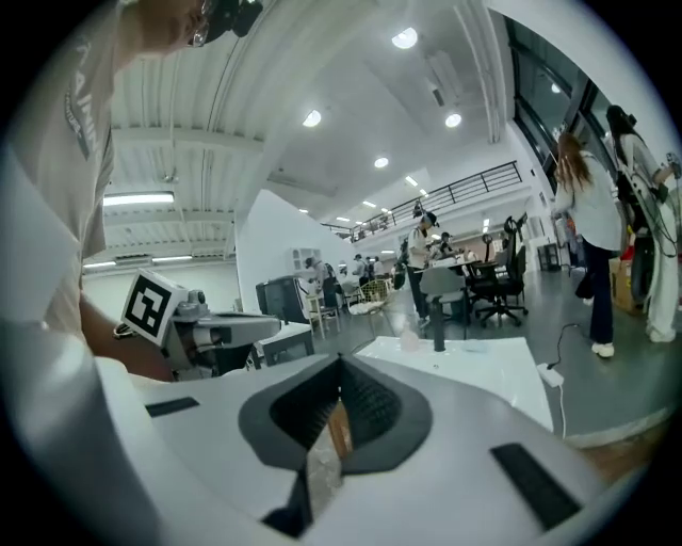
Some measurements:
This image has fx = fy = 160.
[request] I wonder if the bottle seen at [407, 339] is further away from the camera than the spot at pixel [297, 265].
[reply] no
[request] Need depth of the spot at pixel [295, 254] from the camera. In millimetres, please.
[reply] Depth: 3986 mm.
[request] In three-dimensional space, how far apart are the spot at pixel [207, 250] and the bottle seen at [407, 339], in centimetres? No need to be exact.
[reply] About 541 cm, straight-line.
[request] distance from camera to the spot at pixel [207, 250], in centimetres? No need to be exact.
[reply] Somewhere near 386 cm.
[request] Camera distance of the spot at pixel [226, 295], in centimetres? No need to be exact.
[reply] 440 cm.
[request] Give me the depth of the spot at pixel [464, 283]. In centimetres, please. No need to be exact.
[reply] It's about 138 cm away.
